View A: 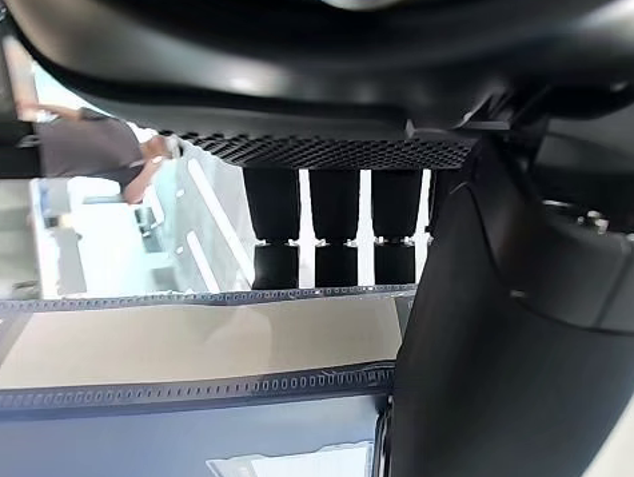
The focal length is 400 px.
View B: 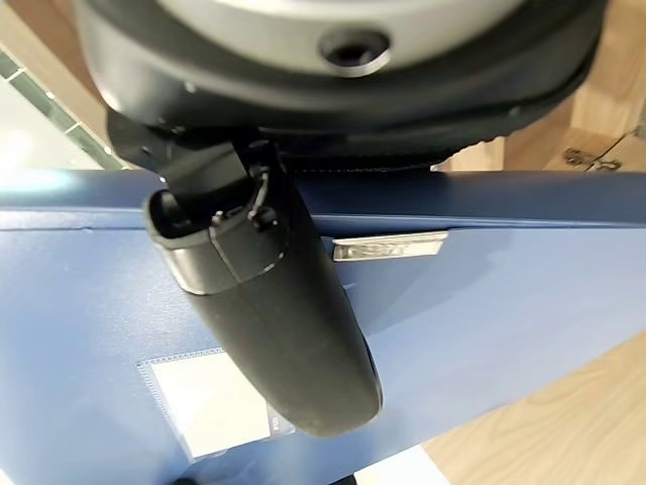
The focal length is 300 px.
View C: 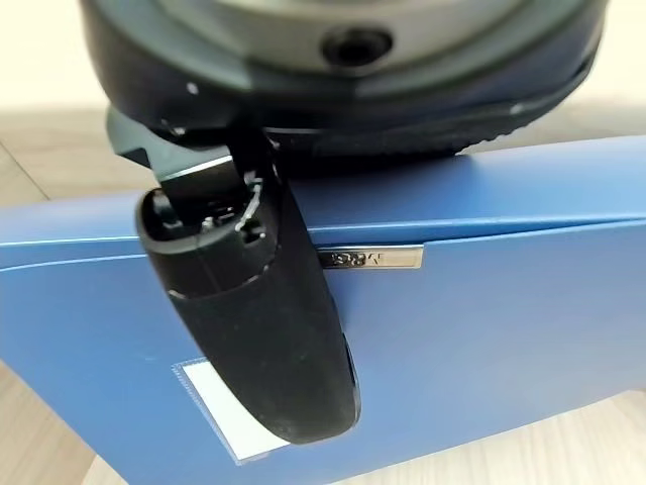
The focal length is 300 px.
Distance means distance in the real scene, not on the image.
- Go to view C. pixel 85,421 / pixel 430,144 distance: 15.9cm
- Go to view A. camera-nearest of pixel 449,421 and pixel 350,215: Pixel 449,421
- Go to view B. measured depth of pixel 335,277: 7.1cm
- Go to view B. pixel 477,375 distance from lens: 13.5cm
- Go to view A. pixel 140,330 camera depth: 11.5cm
